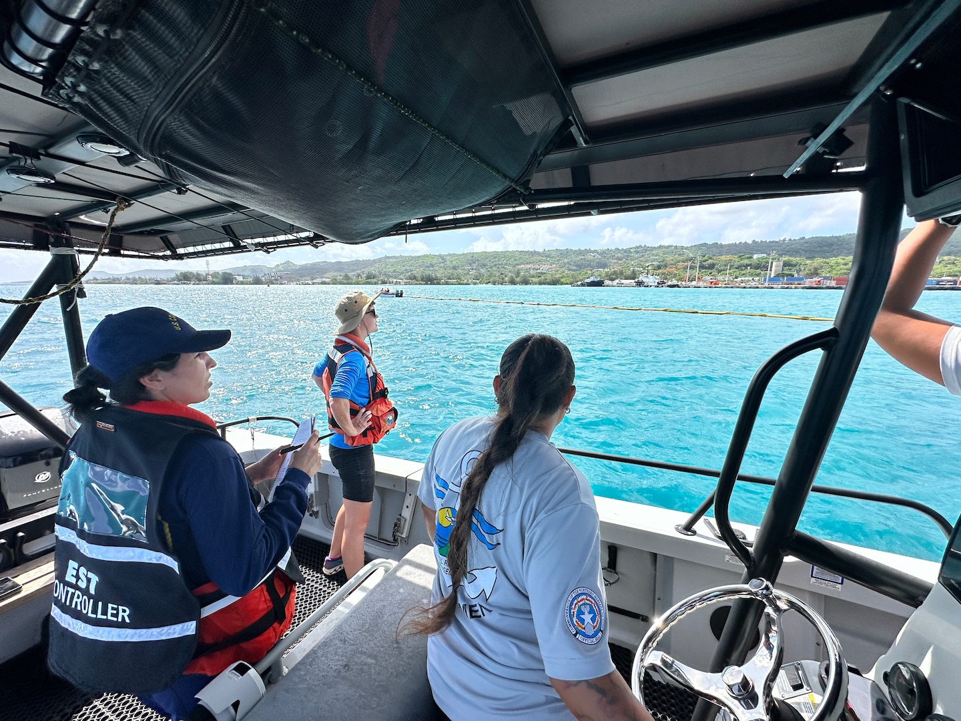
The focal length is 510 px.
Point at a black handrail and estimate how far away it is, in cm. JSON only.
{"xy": [762, 483], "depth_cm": 175.6}
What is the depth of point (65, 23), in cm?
73.3
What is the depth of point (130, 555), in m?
1.09
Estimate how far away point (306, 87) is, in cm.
80.4
